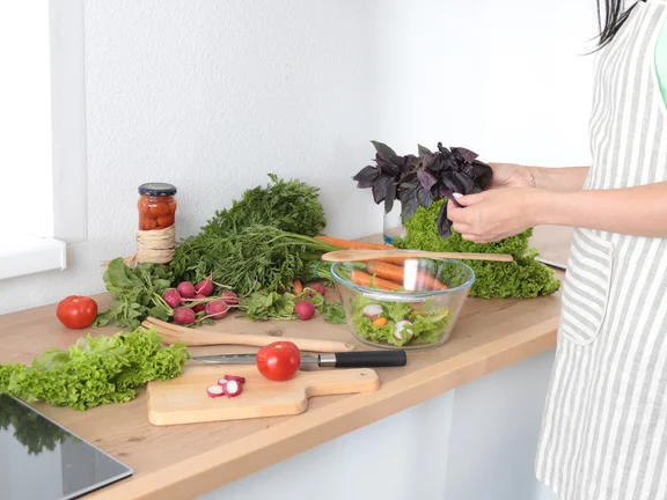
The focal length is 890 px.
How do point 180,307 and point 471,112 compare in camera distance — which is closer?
point 180,307

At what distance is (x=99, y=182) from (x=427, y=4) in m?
1.01

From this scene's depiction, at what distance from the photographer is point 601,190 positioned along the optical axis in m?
1.21

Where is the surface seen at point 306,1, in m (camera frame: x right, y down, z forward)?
(-0.06, -0.53, 1.90)

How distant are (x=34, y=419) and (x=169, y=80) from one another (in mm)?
762

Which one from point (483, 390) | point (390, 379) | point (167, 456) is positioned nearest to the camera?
point (167, 456)

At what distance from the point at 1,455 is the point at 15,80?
746 millimetres

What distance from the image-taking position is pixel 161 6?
1651 millimetres

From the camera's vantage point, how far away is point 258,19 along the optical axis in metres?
1.82

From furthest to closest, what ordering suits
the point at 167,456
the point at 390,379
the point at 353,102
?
the point at 353,102 > the point at 390,379 > the point at 167,456

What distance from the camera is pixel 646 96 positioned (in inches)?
47.8

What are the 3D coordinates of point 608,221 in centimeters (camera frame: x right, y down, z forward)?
(37, -4, 121)

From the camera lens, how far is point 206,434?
1.17 m

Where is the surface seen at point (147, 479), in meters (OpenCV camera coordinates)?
(-0.22, 0.27, 1.05)

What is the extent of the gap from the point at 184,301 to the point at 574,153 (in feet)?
4.53

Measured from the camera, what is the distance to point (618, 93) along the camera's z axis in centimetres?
127

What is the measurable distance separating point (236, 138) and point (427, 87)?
0.62 m

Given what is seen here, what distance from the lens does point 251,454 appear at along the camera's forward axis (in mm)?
1138

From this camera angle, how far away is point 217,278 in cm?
166

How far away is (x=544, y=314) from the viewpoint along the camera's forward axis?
1717 millimetres

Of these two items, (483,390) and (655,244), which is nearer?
(655,244)

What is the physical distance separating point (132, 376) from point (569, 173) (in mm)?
813

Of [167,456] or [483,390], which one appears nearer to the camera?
[167,456]
